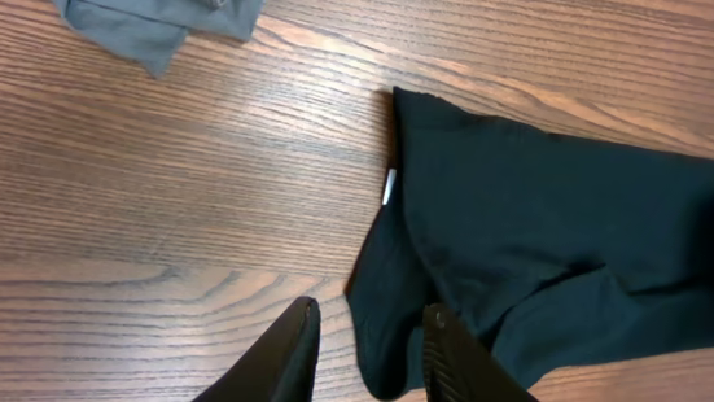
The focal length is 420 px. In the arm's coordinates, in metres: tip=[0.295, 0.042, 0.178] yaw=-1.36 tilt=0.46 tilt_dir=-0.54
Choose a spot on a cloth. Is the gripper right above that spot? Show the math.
Cloth: at (595, 247)
Going straight down, the gripper lands at: (279, 186)
Gap right in the picture ≈ 0.261 m
Gap up in the picture ≈ -0.063 m
Picture right, in the arm's axes = (cos(yaw), sin(yaw)) = (cos(-1.36), sin(-1.36)) = (0.209, -0.978)
Picture up, in the arm's axes = (-sin(yaw), cos(yaw)) = (0.978, 0.209)
Move = gap right * picture right + gap up * picture up = 0.261 * (0.209, -0.978) + (-0.063) * (0.978, 0.209) = (-0.007, -0.268) m
Target = tip + move = (0.295, 0.042) + (-0.007, -0.268) = (0.288, -0.226) m
Distance to move = sqrt((-0.007)^2 + (-0.268)^2) = 0.268 m
Lined up (within 0.02 m)? 0.268 >= 0.02, so no
